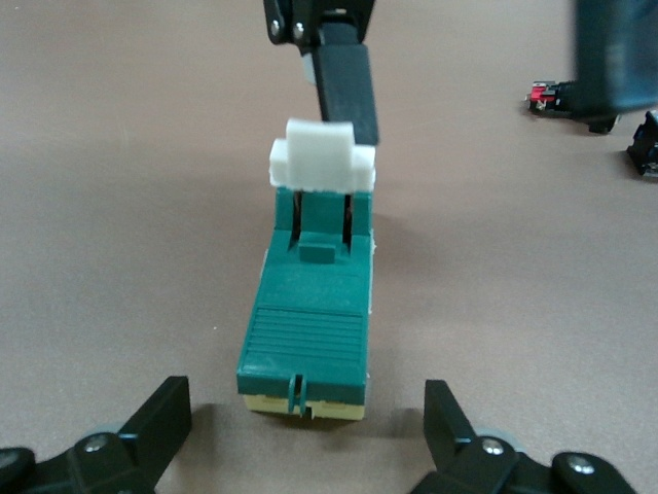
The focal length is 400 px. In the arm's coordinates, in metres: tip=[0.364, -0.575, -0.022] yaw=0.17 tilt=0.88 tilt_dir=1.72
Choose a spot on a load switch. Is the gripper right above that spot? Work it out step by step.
Load switch: pixel (308, 298)
Where the gripper would land: (307, 402)
Error right in the image ≈ 0.003 m
Error up in the image ≈ 0.022 m
Image right, in the arm's axes = (cos(yaw), sin(yaw)) = (cos(0.17), sin(0.17)) = (0.986, 0.169)
Image up, in the arm's axes = (-sin(yaw), cos(yaw)) = (-0.169, 0.986)
Move = error right × image right + error up × image up = 0.003 × (0.986, 0.169) + 0.022 × (-0.169, 0.986) = (-0.001, 0.022) m
Goal = tip + move = (0.364, -0.575) + (-0.001, 0.022) = (0.363, -0.553) m
Distance to move = √((-0.001)² + 0.022²) = 0.022 m
Lined up (within 0.02 m)? 0.022 ≥ 0.02, so no
